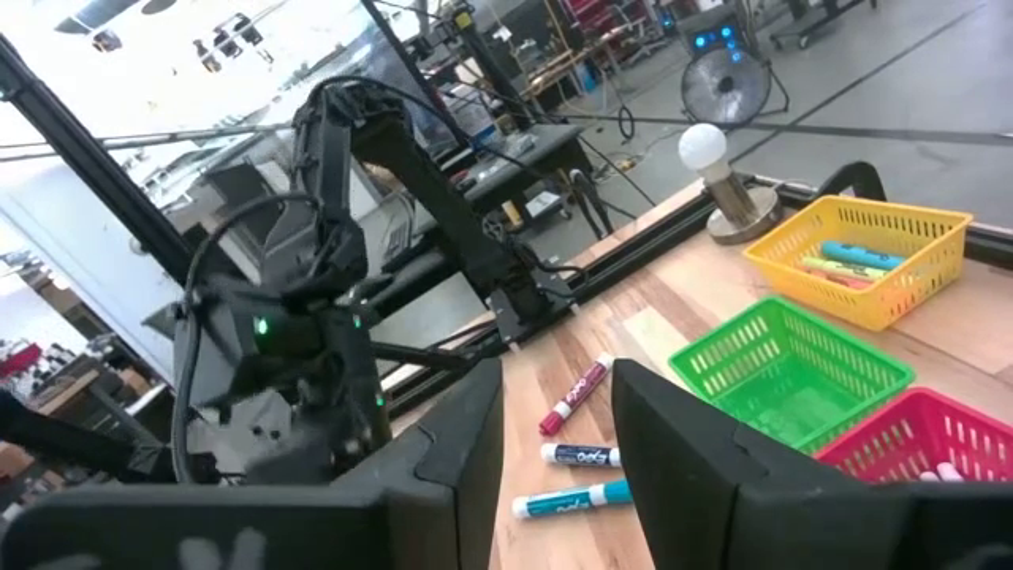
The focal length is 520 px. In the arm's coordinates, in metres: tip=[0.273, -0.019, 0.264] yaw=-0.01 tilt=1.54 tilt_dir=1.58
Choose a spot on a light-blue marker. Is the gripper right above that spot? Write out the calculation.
Light-blue marker: at (607, 493)
Where the gripper would land: below the image
Error right in the image ≈ -0.062 m
Error up in the image ≈ 0.231 m
Image right, in the arm's axes = (cos(yaw), sin(yaw)) = (cos(-0.01), sin(-0.01)) = (1.000, -0.010)
Image up, in the arm's axes = (-sin(yaw), cos(yaw)) = (0.010, 1.000)
Move = error right · image right + error up · image up = -0.062 · (1.000, -0.010) + 0.231 · (0.010, 1.000) = (-0.060, 0.232) m
New position = tip + move = (0.273, -0.019) + (-0.060, 0.232) = (0.213, 0.213) m
Distance to move = √((-0.060)² + 0.232²) = 0.240 m
Lined up (within 0.02 m)? 0.240 ≥ 0.02, so no
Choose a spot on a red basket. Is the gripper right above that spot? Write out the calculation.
Red basket: at (923, 433)
Where the gripper would land: below the image
Error right in the image ≈ 0.143 m
Error up in the image ≈ 0.154 m
Image right, in the arm's axes = (cos(yaw), sin(yaw)) = (cos(-0.01), sin(-0.01)) = (1.000, -0.010)
Image up, in the arm's axes = (-sin(yaw), cos(yaw)) = (0.010, 1.000)
Move = error right · image right + error up · image up = 0.143 · (1.000, -0.010) + 0.154 · (0.010, 1.000) = (0.145, 0.153) m
New position = tip + move = (0.273, -0.019) + (0.145, 0.153) = (0.418, 0.134) m
Distance to move = √(0.145² + 0.153²) = 0.211 m
Lined up (within 0.02 m)? 0.211 ≥ 0.02, so no
